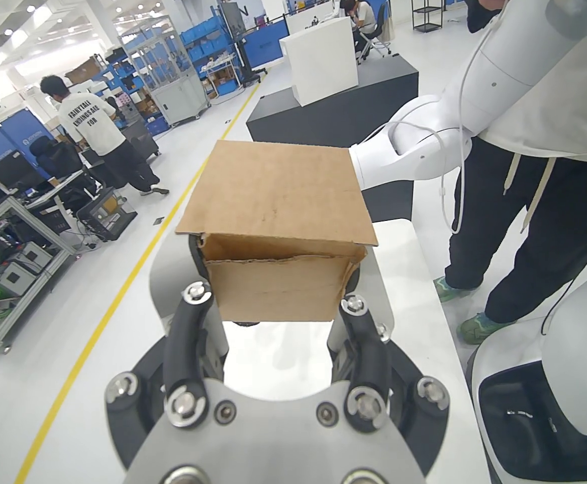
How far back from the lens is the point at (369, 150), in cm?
Roughly 42 cm.
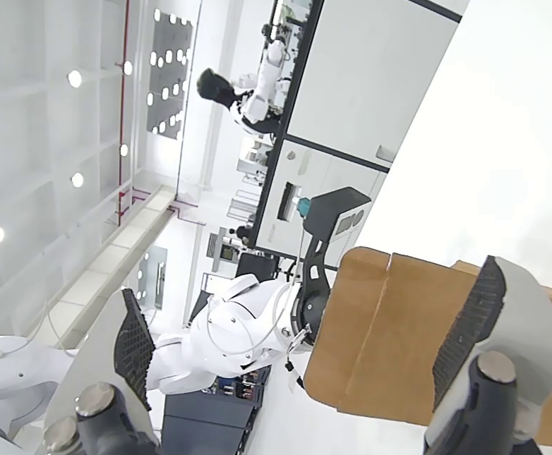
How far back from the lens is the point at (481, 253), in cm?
Roughly 31 cm.
